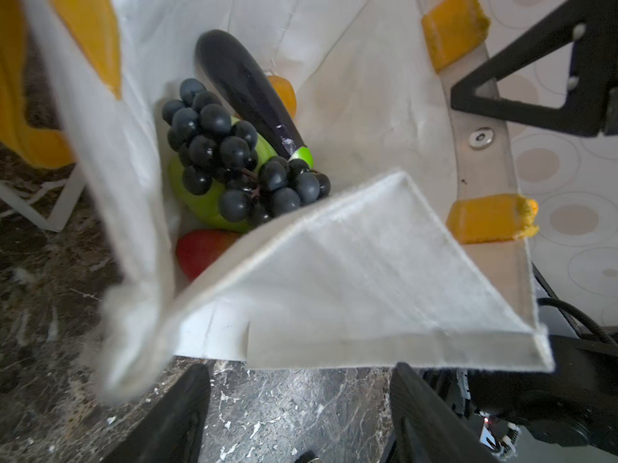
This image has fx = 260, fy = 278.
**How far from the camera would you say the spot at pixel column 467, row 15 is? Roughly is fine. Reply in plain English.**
The camera sees the spot at pixel column 467, row 15 at a depth of 0.18 m.

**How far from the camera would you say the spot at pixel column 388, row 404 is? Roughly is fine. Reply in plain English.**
The camera sees the spot at pixel column 388, row 404 at a depth of 0.30 m.

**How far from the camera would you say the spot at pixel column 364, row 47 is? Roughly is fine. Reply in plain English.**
The camera sees the spot at pixel column 364, row 47 at a depth of 0.24 m.

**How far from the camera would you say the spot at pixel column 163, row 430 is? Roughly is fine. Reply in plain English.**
The camera sees the spot at pixel column 163, row 430 at a depth of 0.06 m.

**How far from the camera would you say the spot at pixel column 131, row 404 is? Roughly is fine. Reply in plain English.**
The camera sees the spot at pixel column 131, row 404 at a depth of 0.19 m.

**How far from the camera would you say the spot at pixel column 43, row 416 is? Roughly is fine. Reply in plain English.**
The camera sees the spot at pixel column 43, row 416 at a depth of 0.17 m.

